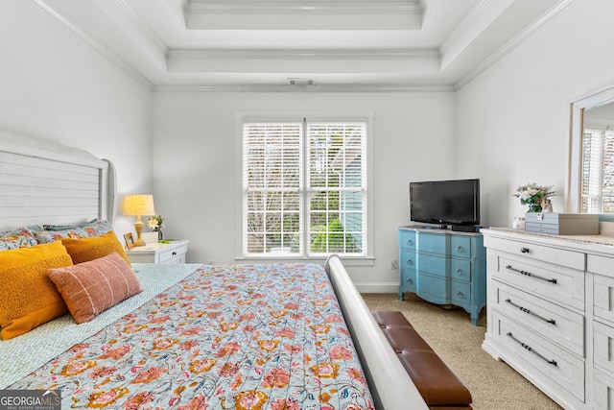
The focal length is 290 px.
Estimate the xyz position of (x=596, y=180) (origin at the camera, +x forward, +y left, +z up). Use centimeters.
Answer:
(197, -194, 17)

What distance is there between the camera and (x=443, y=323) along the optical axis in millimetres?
2963

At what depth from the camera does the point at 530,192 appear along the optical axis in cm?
228

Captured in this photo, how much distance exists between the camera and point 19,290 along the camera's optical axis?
1248 millimetres

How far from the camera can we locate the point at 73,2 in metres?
2.16

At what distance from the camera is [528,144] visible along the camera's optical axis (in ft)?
8.62

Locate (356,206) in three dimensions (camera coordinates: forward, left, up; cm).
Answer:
(388, -65, -3)

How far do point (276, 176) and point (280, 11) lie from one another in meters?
1.81

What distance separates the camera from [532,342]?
1.92 meters

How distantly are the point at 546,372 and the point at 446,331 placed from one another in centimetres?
99

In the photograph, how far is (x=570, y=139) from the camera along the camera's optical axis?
2176 millimetres

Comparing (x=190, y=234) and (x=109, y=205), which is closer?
(x=109, y=205)

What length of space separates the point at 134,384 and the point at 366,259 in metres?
3.25

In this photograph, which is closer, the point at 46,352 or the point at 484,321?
the point at 46,352

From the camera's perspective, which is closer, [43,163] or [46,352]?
[46,352]

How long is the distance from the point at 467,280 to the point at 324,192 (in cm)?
190

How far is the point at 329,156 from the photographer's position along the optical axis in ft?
12.6

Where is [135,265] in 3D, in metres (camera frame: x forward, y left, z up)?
(2.38, 1.39, -0.49)

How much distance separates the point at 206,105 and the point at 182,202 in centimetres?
128

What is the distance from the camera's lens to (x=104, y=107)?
9.23ft

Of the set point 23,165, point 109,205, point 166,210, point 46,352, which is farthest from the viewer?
point 166,210

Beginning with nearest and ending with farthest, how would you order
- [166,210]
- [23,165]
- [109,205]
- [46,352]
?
[46,352], [23,165], [109,205], [166,210]

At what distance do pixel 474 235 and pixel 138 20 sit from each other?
3.80m
